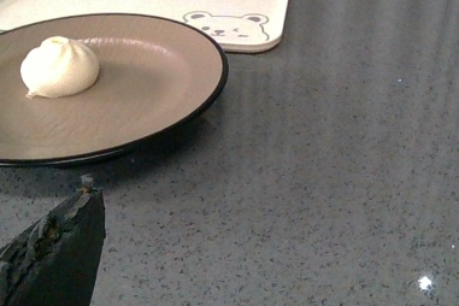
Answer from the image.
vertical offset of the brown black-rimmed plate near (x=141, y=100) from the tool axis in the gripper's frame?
down 12.2 cm
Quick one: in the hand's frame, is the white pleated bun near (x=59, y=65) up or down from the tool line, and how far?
down 9.4 cm
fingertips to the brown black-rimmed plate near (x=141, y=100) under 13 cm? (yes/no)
no
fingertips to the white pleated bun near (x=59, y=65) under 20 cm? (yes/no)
no
